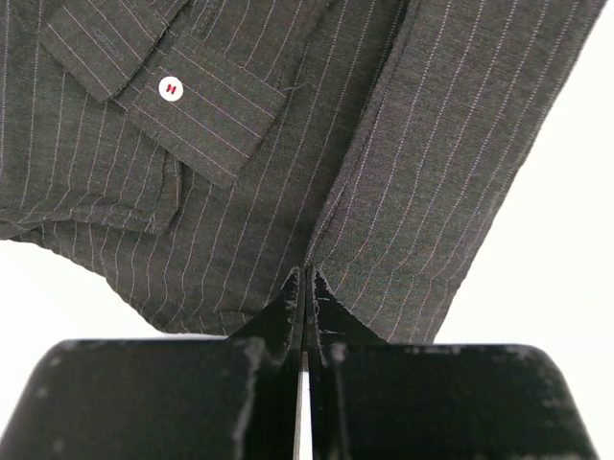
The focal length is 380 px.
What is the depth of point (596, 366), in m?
0.190
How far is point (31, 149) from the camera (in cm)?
20.8
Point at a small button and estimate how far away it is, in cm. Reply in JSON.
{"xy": [171, 88], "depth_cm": 18.4}
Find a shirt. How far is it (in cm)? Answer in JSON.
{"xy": [343, 136], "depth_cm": 18.3}
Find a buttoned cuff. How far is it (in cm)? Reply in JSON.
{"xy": [209, 114], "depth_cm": 18.1}
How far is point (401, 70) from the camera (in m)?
0.156
